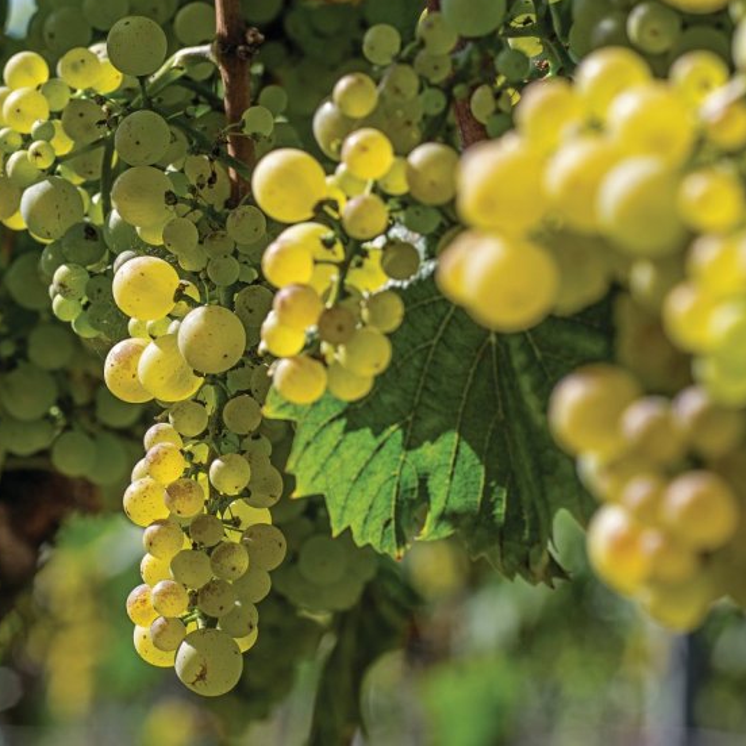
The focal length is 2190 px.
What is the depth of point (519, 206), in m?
0.31
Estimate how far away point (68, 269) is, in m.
0.47
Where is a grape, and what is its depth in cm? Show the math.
Pixel: (641, 207)
Opposite edges: (629, 160), (653, 256)
Size in the image = √((653 - 629)² + (256 - 160)²) = 99 px
Physical size ≈ 1.4 cm
Depth = focal length · physical size / size in the image = 2190 · 1.4 / 99 = 31.0 cm
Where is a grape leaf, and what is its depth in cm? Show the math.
Pixel: (453, 438)
Opposite edges: (299, 492), (607, 352)
Size in the image = √((607 - 299)² + (492 - 352)²) = 338 px
Physical size ≈ 7.2 cm
Depth = focal length · physical size / size in the image = 2190 · 7.2 / 338 = 46.7 cm
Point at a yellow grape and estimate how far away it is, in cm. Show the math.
Pixel: (508, 283)
Opposite edges: (465, 258), (552, 308)
Size in the image = √((552 - 465)² + (308 - 258)²) = 100 px
Physical size ≈ 1.4 cm
Depth = focal length · physical size / size in the image = 2190 · 1.4 / 100 = 30.7 cm
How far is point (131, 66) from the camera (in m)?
0.47
